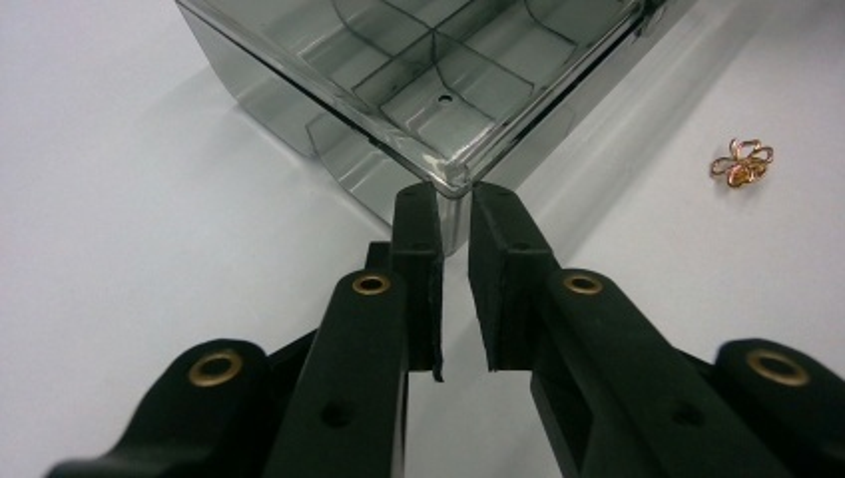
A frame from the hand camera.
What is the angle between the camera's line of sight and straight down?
~28 degrees.
